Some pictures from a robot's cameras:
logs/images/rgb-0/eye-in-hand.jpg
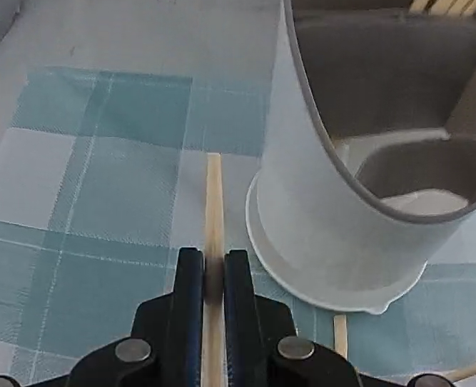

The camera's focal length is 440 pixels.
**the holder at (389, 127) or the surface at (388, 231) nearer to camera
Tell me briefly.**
The nearer one is the surface at (388, 231).

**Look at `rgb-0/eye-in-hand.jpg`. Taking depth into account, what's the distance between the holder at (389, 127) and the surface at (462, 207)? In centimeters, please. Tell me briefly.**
Estimated: 5.9 centimetres.

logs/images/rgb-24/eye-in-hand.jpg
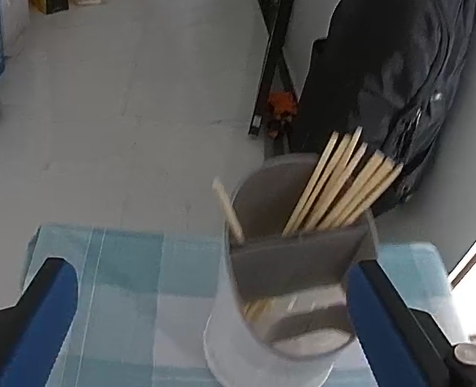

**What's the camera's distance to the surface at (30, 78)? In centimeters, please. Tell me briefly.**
That's 130.9 centimetres.

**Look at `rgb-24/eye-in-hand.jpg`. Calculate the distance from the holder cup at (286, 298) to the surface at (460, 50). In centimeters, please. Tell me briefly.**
Close to 38.4 centimetres.

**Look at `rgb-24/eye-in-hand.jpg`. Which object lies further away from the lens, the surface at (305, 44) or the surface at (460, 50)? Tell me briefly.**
The surface at (305, 44), it's more distant.

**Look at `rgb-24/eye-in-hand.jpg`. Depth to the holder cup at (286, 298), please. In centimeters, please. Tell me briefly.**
I'd say 33.3 centimetres.

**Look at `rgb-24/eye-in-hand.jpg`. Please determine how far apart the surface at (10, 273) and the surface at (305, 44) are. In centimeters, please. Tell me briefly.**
That's roughly 107.7 centimetres.

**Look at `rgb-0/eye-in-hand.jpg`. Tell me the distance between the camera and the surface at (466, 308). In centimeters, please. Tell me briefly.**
Roughly 24.4 centimetres from the viewpoint.

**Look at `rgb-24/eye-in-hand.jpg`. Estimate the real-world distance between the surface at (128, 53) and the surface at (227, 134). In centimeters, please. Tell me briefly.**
Around 56.2 centimetres, point to point.

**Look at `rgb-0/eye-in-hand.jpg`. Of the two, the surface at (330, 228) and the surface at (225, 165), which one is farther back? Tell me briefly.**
The surface at (225, 165) is deeper.

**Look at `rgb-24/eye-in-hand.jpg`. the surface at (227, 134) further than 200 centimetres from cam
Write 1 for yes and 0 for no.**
0

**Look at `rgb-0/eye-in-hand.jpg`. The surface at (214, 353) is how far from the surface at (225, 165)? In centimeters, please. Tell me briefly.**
Close to 18.0 centimetres.

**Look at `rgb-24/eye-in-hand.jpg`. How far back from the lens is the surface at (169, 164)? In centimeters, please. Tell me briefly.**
The camera is 114.6 centimetres from the surface at (169, 164).

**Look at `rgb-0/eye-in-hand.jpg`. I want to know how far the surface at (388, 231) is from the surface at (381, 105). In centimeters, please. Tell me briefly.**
6.5 centimetres or so.

